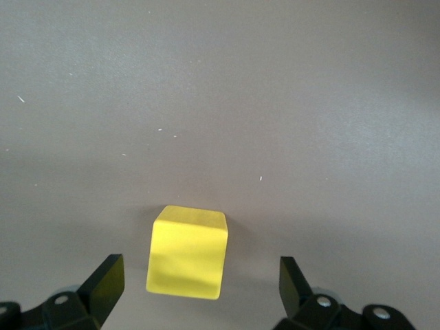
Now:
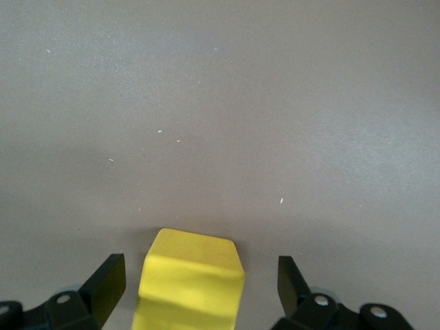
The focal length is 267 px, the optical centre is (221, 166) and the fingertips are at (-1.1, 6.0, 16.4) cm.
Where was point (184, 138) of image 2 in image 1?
[179, 134]
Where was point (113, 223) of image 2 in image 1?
[129, 203]
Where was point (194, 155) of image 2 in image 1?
[188, 146]
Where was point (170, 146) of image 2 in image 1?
[169, 141]
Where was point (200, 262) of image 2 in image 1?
[194, 224]
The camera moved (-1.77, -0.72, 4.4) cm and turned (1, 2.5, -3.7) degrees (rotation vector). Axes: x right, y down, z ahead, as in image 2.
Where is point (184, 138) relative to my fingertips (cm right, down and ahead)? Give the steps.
Same point in image 1: (179, 134)
Lens distortion: small
Without the rotation = (179, 134) rotated by (-1, -2.5, 3.7) degrees = (169, 135)
Disparity in x = 169 - 184 = -15 px
Pixels from centre = 169 - 221 = -52 px
Depth = (focal length * move right - pixels from centre * move ahead) / disparity = (267 * (-1.77) - (-52) * 4.4) / (-15) = (-472.59 - (-228.8)) / (-15) = -243.79 / (-15) = 16.3 cm
Right of the camera = (x - centre x) * depth / focal length = (184 - 221) * 16.3 / 267 = -2.3 cm
Down from the camera = (y - centre y) * depth / focal length = (138 - 166) * 16.3 / 267 = -1.7 cm
Offset = (right, down, depth) - fingertips = (-2.3, -1.7, 16.3) - (-1.1, 6.0, 16.4) = (-1.2, -7.7, -0.1) cm
If I closed now, would that point be between the fingertips? no
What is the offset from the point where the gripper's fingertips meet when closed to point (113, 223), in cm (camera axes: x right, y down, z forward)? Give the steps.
Same point in image 1: (129, 203)
Lens distortion: small
Without the rotation = (129, 203) rotated by (-1, -2.5, 3.7) degrees = (113, 202)
Disparity in y = 202 - 223 = -21 px
Pixels from centre = 202 - 166 = 36 px
Depth = (focal length * move down - pixels from centre * move ahead) / disparity = (267 * (-0.72) - 36 * 4.4) / (-21) = (-192.24 - 158.4) / (-21) = -350.64 / (-21) = 16.7 cm
Right of the camera = (x - centre x) * depth / focal length = (113 - 221) * 16.7 / 267 = -6.8 cm
Down from the camera = (y - centre y) * depth / focal length = (223 - 166) * 16.7 / 267 = 3.6 cm
Offset = (right, down, depth) - fingertips = (-6.8, 3.6, 16.7) - (-1.1, 6.0, 16.4) = (-5.7, -2.4, 0.3) cm
If I closed now, would that point be between the fingertips? no
